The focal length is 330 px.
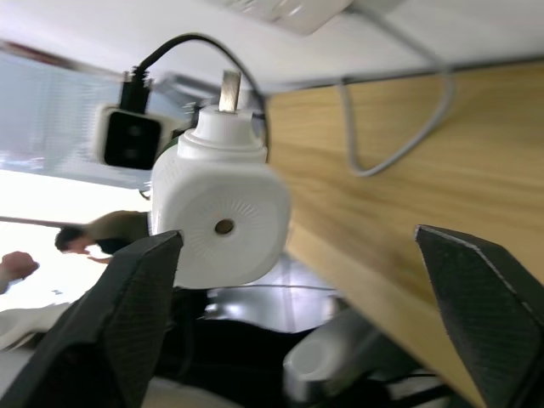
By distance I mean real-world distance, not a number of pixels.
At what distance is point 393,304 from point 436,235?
0.293m

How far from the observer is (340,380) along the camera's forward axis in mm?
474

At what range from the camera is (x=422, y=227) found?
103 millimetres

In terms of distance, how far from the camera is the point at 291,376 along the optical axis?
0.463 meters

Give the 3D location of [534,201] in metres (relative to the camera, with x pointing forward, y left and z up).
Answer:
(0.252, -0.203, 0.003)

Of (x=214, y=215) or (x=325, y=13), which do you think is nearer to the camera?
(x=214, y=215)

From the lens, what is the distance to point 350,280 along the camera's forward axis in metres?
0.423

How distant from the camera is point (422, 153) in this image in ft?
1.153

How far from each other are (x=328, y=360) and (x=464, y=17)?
0.459 m

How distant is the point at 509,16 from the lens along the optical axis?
0.816 feet

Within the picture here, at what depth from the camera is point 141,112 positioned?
248 mm

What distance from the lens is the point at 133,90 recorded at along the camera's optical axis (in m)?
0.242

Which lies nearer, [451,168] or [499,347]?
[499,347]

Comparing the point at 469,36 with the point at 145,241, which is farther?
the point at 469,36

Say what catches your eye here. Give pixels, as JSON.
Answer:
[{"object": "person", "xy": [85, 237]}]

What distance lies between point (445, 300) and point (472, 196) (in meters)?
0.252

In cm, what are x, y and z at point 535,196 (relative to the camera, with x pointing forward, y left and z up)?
(25.3, -20.4, 0.7)
